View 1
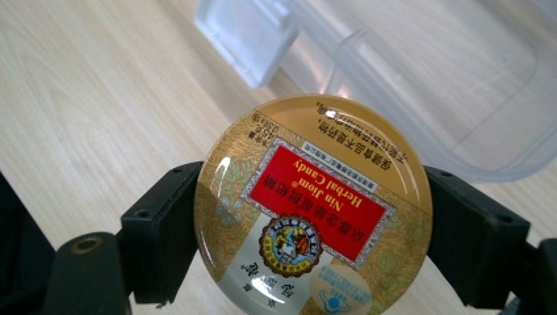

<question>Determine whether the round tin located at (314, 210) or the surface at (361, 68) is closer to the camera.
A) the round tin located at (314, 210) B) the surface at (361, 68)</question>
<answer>A)</answer>
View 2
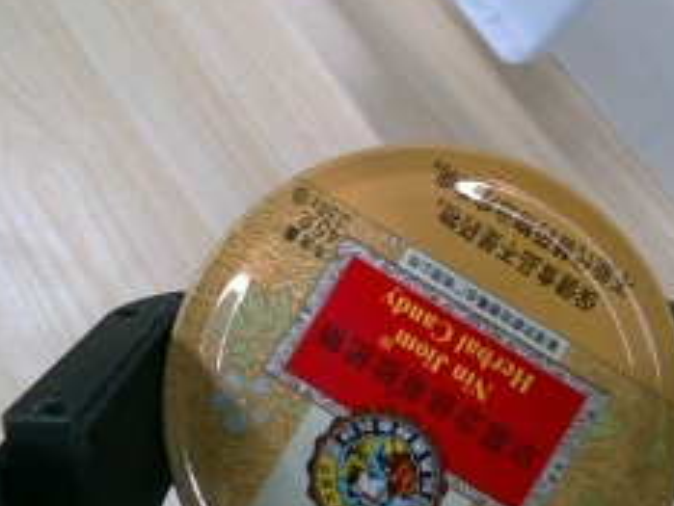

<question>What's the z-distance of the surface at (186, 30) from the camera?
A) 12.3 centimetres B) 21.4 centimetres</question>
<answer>B)</answer>
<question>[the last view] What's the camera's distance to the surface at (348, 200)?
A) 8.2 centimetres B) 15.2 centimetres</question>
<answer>A)</answer>
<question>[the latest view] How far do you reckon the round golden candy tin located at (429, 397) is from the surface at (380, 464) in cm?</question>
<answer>1.0 centimetres</answer>
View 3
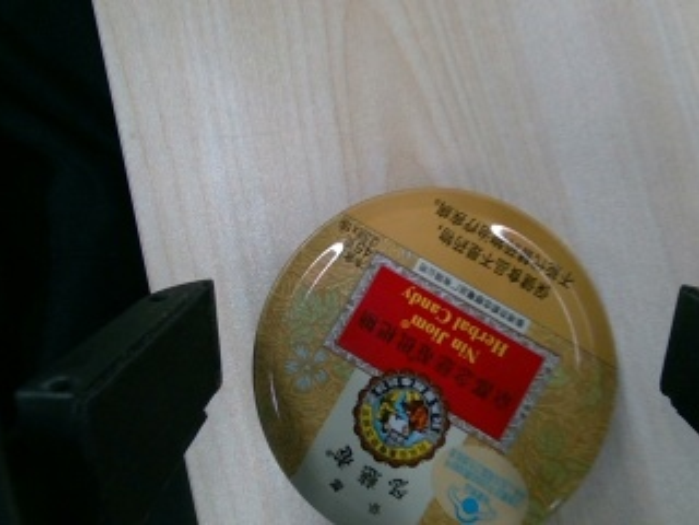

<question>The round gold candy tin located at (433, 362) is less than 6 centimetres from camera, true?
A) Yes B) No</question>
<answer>B)</answer>
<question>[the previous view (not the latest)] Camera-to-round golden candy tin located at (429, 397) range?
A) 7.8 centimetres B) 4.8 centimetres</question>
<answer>A)</answer>
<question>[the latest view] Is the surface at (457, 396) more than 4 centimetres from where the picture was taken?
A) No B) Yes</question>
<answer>B)</answer>
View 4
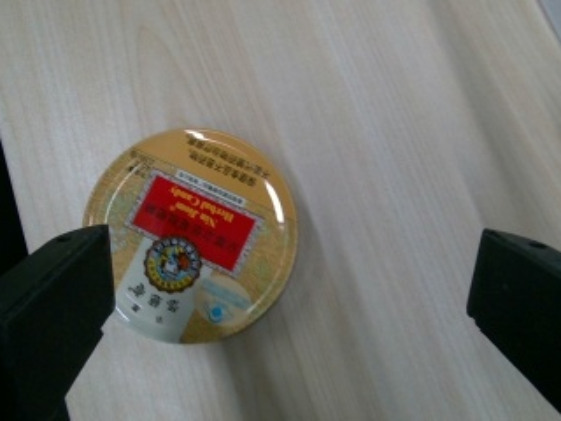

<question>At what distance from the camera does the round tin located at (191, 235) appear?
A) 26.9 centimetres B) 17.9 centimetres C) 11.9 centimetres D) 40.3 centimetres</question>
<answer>C)</answer>
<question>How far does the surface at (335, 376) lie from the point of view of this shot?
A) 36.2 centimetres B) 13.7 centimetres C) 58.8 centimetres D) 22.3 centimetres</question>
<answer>B)</answer>
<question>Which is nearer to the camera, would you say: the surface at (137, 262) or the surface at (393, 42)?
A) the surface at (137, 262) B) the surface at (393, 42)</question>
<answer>A)</answer>
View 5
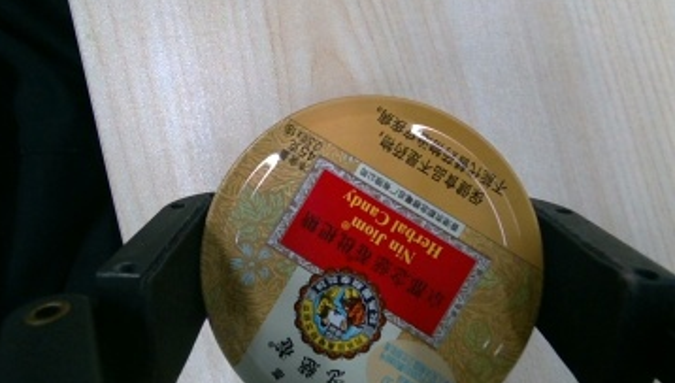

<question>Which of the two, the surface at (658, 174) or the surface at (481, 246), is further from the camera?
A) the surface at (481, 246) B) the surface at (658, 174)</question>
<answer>B)</answer>
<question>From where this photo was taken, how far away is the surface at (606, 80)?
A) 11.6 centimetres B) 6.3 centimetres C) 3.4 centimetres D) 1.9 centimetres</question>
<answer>A)</answer>
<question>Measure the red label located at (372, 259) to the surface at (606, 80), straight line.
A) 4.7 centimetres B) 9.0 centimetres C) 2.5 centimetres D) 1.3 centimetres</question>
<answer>B)</answer>
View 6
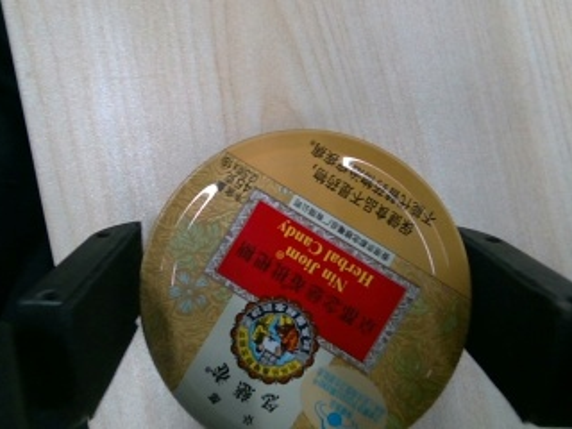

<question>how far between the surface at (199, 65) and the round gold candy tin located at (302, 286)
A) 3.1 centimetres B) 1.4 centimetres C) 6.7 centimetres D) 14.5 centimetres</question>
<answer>C)</answer>
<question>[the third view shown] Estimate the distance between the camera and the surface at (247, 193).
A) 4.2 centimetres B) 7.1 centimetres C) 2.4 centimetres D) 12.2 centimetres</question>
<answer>D)</answer>
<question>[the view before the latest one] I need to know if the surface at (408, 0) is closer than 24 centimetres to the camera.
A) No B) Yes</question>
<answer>B)</answer>
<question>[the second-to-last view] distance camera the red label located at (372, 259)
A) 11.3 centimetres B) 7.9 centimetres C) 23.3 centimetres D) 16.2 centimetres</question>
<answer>B)</answer>
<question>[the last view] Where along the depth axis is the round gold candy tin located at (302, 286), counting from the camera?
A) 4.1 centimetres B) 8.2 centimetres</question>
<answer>B)</answer>
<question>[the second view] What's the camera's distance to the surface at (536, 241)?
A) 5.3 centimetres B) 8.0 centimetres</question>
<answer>B)</answer>
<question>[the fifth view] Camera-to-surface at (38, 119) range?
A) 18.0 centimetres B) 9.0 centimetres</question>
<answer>A)</answer>
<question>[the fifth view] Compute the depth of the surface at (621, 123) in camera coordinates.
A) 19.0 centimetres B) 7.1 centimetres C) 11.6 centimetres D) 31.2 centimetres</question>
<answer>C)</answer>
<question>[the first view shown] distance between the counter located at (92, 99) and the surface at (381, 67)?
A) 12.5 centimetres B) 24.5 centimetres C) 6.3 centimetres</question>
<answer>B)</answer>
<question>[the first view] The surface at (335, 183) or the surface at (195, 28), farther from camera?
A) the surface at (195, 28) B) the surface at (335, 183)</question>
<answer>A)</answer>
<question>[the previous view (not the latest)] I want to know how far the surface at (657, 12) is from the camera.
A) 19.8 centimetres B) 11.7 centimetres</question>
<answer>B)</answer>
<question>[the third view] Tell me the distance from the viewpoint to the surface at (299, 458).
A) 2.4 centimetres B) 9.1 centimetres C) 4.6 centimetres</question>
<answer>B)</answer>
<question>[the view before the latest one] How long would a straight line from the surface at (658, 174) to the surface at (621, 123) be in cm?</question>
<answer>1.7 centimetres</answer>
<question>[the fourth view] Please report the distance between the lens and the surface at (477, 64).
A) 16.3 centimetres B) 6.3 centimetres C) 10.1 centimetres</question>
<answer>A)</answer>
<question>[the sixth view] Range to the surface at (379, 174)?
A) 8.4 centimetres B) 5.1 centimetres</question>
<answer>A)</answer>
